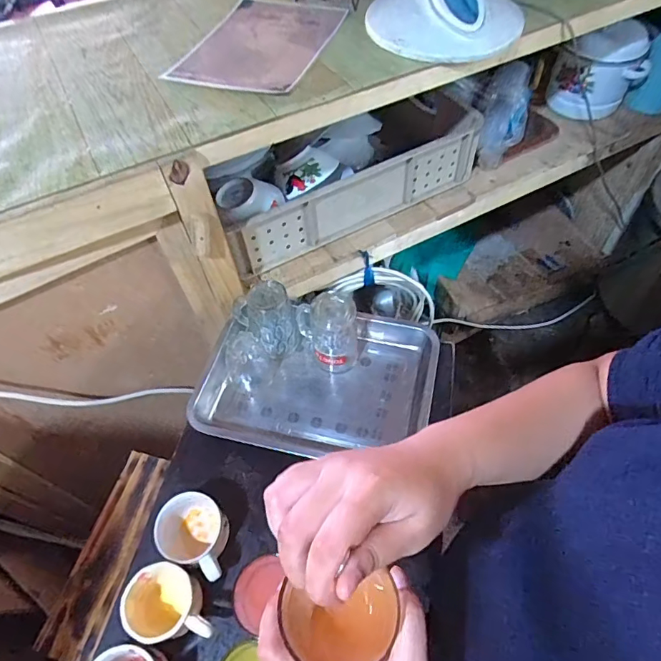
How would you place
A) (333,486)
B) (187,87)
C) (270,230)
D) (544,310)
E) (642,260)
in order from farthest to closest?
(544,310) → (642,260) → (270,230) → (187,87) → (333,486)

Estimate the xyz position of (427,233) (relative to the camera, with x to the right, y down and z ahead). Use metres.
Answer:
(0.213, -0.213, 1.025)

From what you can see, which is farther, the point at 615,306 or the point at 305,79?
the point at 615,306

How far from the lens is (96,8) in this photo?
0.852 metres

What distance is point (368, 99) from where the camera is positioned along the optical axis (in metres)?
0.686

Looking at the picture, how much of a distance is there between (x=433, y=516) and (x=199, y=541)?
0.456 m

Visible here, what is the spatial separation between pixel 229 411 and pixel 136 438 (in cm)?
42.3

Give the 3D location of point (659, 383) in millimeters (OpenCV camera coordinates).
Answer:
(209, 34, 296)

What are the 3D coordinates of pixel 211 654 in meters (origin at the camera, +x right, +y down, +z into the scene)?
(-0.141, 0.384, 0.551)

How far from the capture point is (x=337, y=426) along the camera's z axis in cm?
69.5

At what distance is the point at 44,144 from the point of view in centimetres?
63.2

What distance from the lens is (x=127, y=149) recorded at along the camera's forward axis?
618mm

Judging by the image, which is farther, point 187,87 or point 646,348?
point 187,87

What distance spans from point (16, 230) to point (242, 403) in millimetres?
377

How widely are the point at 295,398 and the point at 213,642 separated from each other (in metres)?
0.328

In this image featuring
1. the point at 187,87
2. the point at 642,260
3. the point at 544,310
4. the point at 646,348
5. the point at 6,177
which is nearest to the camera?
the point at 646,348

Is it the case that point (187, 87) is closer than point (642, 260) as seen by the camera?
Yes

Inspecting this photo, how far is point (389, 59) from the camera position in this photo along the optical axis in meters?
0.714

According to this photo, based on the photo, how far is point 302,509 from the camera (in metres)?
0.248

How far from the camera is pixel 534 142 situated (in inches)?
43.53

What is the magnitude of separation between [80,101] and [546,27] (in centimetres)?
75.4

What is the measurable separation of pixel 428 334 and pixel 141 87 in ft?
1.896

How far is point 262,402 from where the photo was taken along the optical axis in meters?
0.733
